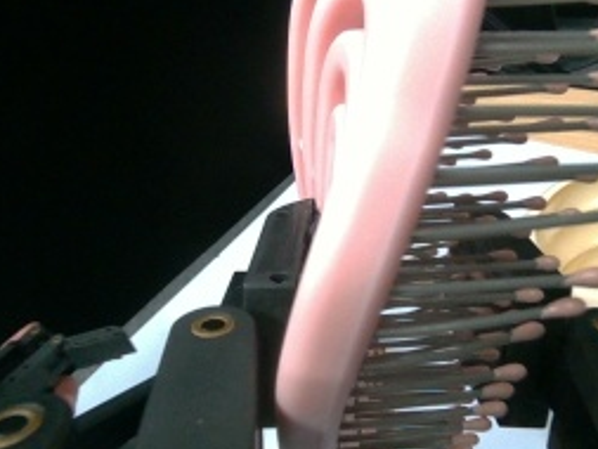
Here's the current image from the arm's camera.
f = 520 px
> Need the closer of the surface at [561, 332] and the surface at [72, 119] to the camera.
surface at [561, 332]
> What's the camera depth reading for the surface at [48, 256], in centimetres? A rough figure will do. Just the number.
112
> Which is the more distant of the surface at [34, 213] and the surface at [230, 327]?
surface at [34, 213]
